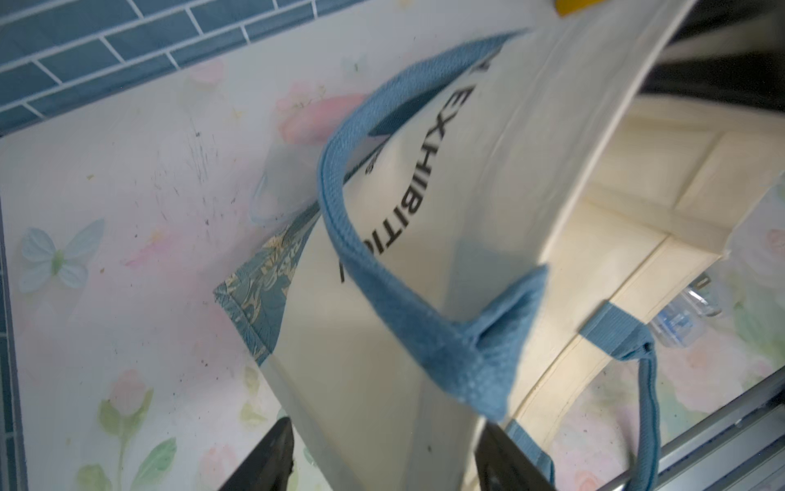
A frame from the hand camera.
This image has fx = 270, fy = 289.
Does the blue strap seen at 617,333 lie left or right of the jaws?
Right for the blue strap seen at 617,333.

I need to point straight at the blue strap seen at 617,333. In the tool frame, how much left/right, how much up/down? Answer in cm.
It's 21.6 cm right and 8.3 cm down in the gripper's frame.

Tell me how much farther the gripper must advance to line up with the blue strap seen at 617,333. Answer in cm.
Around 13.5 cm to go.

